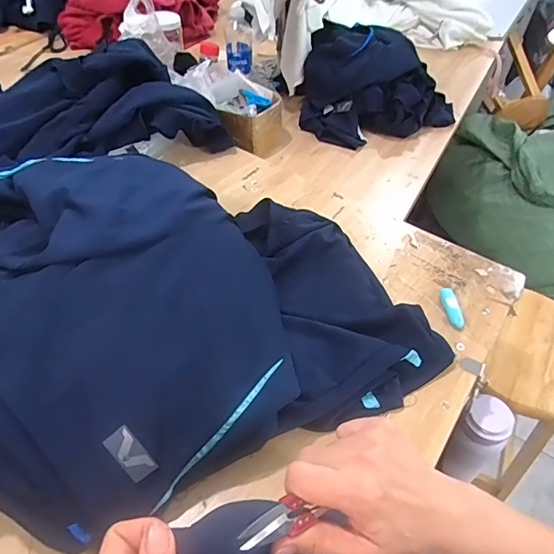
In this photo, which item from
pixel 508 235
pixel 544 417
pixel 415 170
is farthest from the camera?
pixel 508 235

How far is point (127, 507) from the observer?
42.9cm

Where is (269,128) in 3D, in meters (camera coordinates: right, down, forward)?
(-0.016, -0.304, 0.916)

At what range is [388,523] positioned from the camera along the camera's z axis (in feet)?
0.881

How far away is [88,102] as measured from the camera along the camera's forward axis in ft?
2.561

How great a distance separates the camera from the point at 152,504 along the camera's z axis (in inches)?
17.15

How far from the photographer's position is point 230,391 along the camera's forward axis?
462 mm

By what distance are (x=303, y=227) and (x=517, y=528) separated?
0.481m

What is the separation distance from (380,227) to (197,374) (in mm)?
442

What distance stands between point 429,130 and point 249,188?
497 millimetres

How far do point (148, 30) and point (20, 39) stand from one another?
0.571 metres

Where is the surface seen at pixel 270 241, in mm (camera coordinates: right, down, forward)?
(-9, -54, 685)

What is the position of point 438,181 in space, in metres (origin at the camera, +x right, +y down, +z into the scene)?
(0.561, -0.333, 1.555)

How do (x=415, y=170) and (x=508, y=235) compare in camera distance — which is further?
(x=508, y=235)

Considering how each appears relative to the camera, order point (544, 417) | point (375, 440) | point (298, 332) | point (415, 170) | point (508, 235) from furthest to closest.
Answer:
point (508, 235) > point (415, 170) > point (544, 417) > point (298, 332) > point (375, 440)

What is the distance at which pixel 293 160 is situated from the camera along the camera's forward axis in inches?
36.35

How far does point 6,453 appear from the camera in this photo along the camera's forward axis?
389mm

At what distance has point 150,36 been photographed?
0.943 meters

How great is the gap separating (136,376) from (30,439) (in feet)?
0.339

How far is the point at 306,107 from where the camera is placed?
3.287 ft

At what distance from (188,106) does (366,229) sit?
38.6 centimetres

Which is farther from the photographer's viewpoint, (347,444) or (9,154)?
(9,154)

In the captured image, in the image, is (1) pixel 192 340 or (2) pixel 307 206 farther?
(2) pixel 307 206
